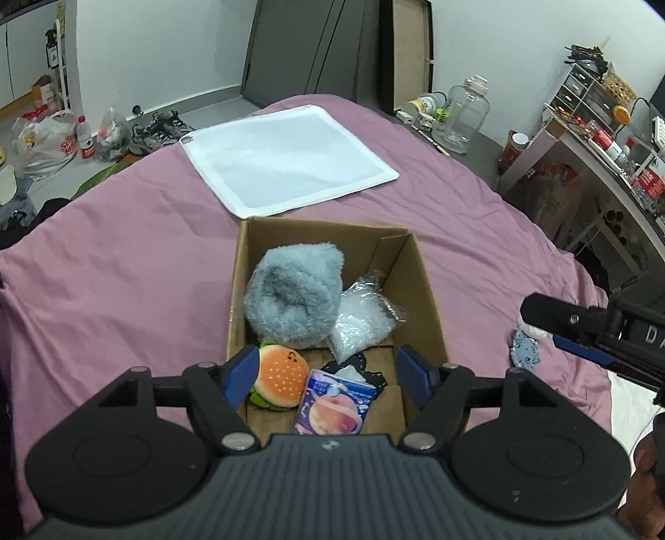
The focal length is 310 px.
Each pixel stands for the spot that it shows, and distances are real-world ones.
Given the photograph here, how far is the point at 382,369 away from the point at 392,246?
0.389ft

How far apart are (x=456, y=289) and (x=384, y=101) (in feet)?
2.087

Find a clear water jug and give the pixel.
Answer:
[466,114]

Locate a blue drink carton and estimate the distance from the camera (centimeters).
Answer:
[333, 409], 21.4 centimeters

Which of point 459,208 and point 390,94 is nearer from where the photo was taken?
point 459,208

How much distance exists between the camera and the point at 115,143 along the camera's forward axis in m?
0.913

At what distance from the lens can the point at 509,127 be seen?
2.829 ft

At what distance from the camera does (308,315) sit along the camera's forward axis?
0.769 ft

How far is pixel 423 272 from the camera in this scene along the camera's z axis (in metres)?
0.254

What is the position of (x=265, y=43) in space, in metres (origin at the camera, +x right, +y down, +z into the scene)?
(-0.324, -1.182, 1.213)

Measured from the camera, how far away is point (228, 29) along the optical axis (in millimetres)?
1085

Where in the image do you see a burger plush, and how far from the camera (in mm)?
(281,376), 222 mm

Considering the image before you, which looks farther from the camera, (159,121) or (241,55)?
(241,55)

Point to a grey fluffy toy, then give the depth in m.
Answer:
(293, 295), 0.237 m

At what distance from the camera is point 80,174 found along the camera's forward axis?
877mm

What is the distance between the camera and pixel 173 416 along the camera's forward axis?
211 mm

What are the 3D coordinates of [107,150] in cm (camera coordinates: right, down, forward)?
(-87.7, -50.3, 91.3)

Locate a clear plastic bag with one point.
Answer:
(364, 318)

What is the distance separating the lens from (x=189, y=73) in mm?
1122

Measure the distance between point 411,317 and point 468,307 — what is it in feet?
0.483

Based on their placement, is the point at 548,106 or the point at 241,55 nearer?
the point at 548,106

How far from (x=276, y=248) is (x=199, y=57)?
142.6cm

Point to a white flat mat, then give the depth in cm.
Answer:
(287, 160), 45.1 cm
